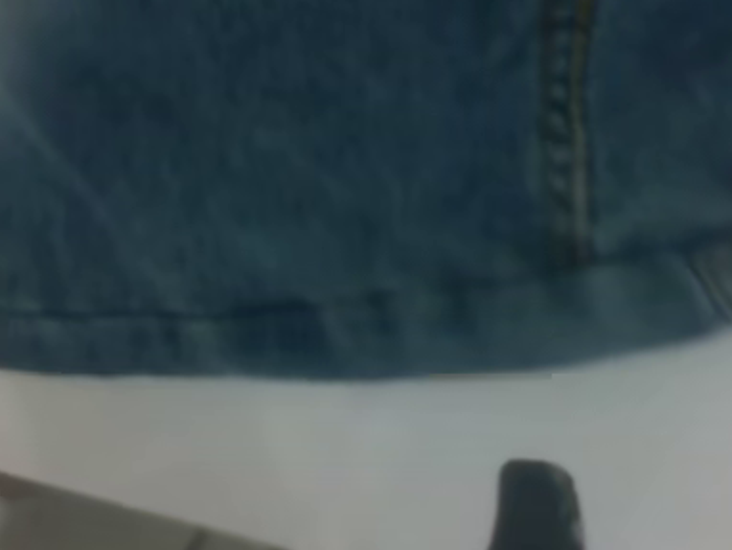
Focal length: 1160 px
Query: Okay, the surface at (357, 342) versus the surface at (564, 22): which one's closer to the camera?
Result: surface at (564, 22)
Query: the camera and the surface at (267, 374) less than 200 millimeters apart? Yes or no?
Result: No.
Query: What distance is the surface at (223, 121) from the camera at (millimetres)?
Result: 281
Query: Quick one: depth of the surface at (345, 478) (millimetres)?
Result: 297
